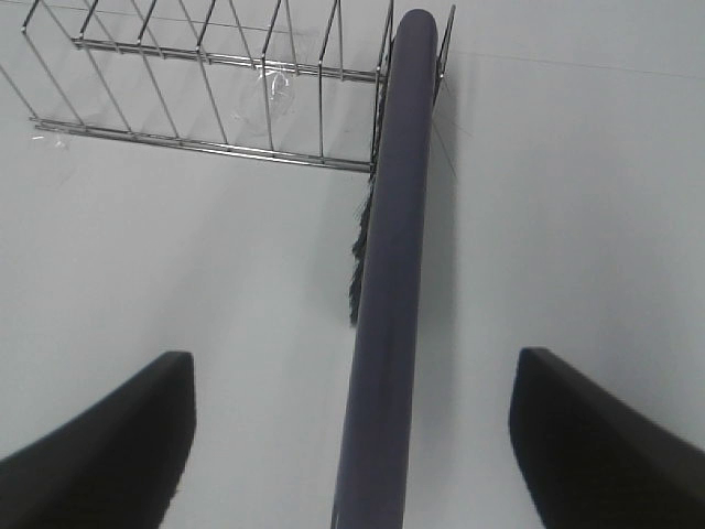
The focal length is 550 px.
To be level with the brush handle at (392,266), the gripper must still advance 15.4 centimeters.
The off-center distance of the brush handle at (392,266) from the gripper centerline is 2.3 centimeters right.
